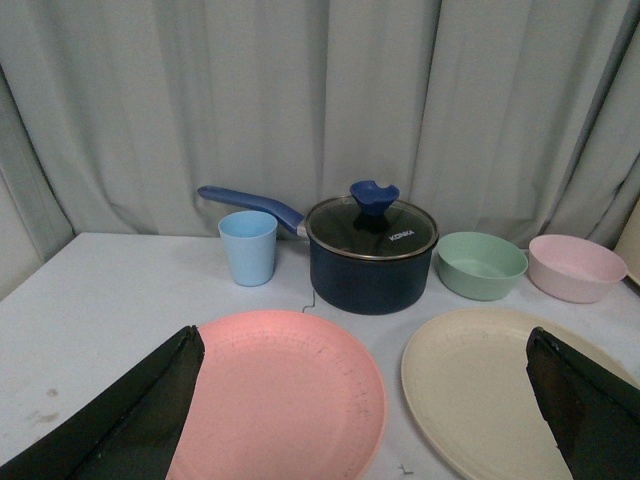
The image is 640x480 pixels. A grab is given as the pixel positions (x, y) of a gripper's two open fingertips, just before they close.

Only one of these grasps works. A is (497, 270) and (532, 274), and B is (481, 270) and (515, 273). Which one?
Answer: A

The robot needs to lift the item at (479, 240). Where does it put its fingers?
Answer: [[501, 273], [530, 280]]

